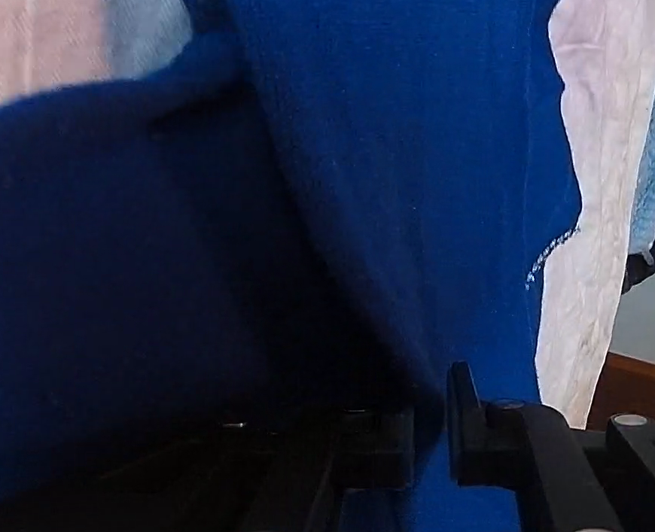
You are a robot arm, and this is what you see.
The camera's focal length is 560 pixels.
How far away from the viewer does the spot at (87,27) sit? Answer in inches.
approx. 3.5in
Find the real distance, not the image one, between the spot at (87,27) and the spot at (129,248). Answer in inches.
approx. 1.6in
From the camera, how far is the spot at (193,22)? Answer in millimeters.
approx. 94mm
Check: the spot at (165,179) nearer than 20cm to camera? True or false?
true
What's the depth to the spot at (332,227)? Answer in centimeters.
approx. 10.7cm
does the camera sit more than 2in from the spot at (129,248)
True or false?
true
